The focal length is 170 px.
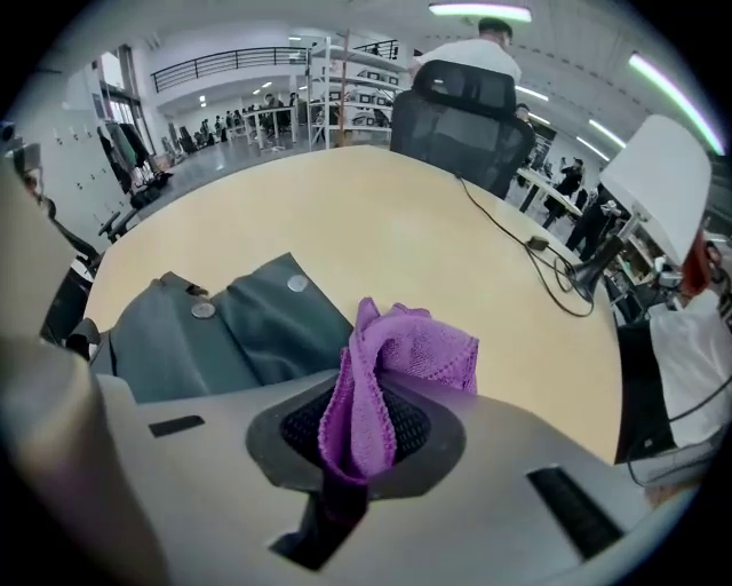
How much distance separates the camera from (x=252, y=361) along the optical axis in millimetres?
110

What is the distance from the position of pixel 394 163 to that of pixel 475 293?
1.596ft

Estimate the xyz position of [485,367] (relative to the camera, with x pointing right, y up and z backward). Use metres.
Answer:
(0.109, -0.071, -0.128)

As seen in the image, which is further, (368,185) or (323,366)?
(368,185)

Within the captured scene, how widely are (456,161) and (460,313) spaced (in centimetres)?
60.5

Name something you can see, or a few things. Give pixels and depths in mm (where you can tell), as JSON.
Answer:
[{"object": "cloth", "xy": [396, 355]}, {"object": "dark grey backpack", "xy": [230, 333], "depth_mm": 117}]

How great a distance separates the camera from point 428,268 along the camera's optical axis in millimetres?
194

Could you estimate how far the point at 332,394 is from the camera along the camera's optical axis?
0.083 meters

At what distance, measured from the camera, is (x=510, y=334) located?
0.149m

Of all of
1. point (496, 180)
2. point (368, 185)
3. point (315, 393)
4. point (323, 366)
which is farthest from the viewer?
point (496, 180)

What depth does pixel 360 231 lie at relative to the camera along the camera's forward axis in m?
0.224

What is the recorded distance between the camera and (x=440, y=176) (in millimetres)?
428

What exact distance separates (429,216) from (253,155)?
3.797 metres

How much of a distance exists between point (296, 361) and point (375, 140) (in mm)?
4427

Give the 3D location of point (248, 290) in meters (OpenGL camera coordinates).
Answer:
(-0.107, -0.001, -0.145)

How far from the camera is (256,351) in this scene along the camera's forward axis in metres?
0.115

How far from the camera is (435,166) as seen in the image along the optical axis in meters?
0.527

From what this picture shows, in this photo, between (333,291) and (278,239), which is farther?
(278,239)
